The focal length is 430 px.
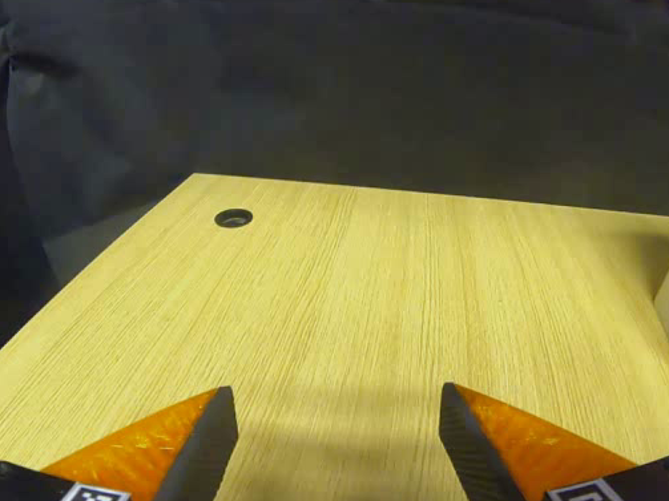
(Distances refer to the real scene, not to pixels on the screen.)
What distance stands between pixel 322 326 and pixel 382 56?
0.35m

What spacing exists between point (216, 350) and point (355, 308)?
0.13 meters

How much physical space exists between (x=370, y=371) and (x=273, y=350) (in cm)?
8.1

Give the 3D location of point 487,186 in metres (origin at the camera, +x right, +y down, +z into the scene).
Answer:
(0.209, -0.096, 0.547)

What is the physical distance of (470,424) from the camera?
4.47 inches

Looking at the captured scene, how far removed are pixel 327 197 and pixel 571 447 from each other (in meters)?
0.49

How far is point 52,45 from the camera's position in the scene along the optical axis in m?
0.41

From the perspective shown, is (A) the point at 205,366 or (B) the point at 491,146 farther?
(B) the point at 491,146

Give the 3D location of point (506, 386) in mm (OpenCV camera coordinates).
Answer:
(137, 127, 310)

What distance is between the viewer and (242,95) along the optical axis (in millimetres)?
506

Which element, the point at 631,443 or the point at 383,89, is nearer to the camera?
the point at 631,443

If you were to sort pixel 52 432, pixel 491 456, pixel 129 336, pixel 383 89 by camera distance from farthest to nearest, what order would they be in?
1. pixel 383 89
2. pixel 129 336
3. pixel 52 432
4. pixel 491 456

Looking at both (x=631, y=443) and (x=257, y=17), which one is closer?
(x=631, y=443)

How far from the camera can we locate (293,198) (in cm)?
55.0

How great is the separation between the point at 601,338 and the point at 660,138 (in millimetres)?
318

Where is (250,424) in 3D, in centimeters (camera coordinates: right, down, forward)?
(-5.7, 13.8, 27.0)

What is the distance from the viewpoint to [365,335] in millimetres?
347

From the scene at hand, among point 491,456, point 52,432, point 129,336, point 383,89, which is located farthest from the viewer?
point 383,89

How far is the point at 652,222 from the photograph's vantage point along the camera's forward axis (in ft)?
1.72

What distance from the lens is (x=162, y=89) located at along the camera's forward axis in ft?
1.65

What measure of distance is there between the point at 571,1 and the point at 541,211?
32.1 cm

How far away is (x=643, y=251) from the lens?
1.557ft

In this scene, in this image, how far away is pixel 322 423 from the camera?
268mm
